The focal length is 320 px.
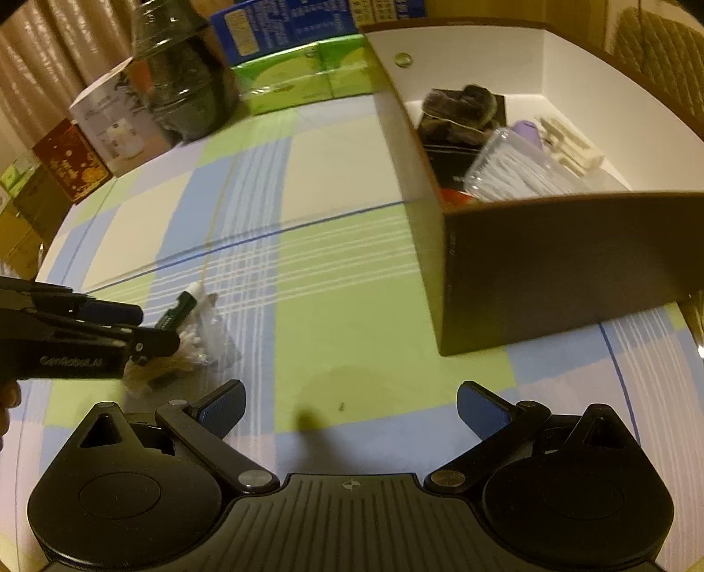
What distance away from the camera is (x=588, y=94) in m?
0.240

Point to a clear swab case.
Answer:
[514, 172]

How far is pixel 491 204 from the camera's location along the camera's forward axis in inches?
3.73

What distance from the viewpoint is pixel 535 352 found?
181 millimetres

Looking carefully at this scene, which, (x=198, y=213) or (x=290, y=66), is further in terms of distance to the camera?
(x=290, y=66)

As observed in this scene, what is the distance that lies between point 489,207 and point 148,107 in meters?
0.550

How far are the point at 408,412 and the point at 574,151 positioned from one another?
10.85 inches

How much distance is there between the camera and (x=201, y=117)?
1.351ft

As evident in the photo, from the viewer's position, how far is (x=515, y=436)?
7.1 cm

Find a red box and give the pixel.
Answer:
(71, 162)

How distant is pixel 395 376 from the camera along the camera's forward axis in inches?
7.69

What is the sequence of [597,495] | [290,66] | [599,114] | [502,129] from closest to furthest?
[597,495] < [502,129] < [599,114] < [290,66]

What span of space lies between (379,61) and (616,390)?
27.0 centimetres

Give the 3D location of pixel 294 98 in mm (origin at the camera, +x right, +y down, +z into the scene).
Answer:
(-83, -305, 413)

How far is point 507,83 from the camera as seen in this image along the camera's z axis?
330mm

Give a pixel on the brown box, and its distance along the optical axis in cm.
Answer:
(549, 264), 12.0 cm

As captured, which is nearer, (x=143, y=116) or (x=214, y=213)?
(x=214, y=213)

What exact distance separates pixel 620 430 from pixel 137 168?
67.1cm

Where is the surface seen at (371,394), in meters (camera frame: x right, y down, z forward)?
(0.012, 0.053, 0.193)

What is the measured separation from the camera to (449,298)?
13.7 cm
